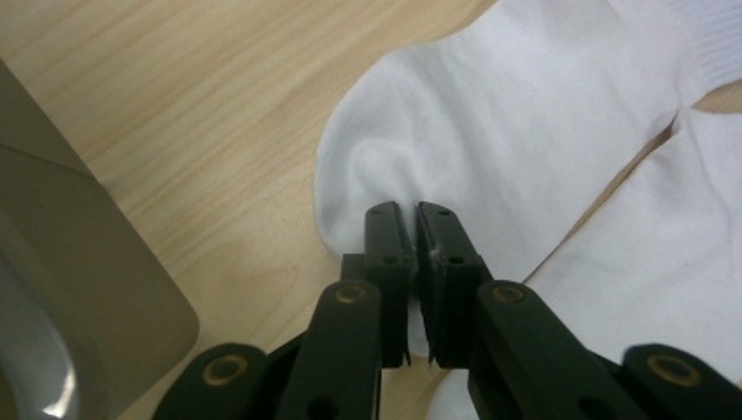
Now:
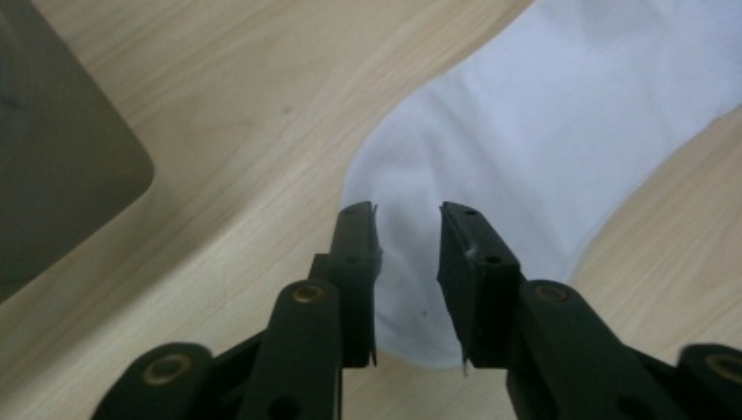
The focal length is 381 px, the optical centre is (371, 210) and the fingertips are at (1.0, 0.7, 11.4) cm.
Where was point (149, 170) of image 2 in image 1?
[196, 327]
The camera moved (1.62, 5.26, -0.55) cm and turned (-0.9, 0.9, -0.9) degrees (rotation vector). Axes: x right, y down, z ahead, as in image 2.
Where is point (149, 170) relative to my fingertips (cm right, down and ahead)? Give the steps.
In image 1: (196, 327)
Lens distortion: small
Without the rotation = (196, 327) rotated by (0.9, -0.9, 0.9) degrees = (188, 319)
Shift in y = 319 - 170 = 149 px
Pixels from centre = 319 - 210 = 109 px
Depth = (focal length × move down - pixels from centre × move ahead) / shift = (381 × 5.26 - 109 × (-0.55)) / 149 = (2004.06 - (-59.95)) / 149 = 2064.01 / 149 = 13.9 cm
Right of the camera = (x - centre x) × depth / focal length = (149 - 371) × 13.9 / 381 = -8.1 cm
Down from the camera = (y - centre y) × depth / focal length = (170 - 210) × 13.9 / 381 = -1.5 cm
Offset = (right, down, depth) - fingertips = (-8.1, -1.5, 13.9) - (1.0, 0.7, 11.4) = (-9.1, -2.2, 2.5) cm
Would the fingertips close on that exact spot? no
